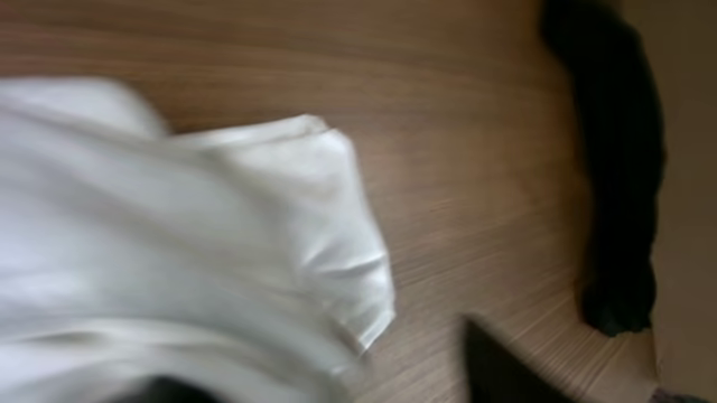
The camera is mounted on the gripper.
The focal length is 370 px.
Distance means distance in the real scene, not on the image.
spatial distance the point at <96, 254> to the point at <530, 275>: 39.4 cm.
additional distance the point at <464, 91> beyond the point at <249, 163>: 13.3 cm.
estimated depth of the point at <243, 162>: 20.7 cm.
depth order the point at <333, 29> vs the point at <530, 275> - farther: The point at <530, 275>.
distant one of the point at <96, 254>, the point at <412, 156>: The point at <412, 156>.
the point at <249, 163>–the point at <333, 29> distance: 11.5 cm.
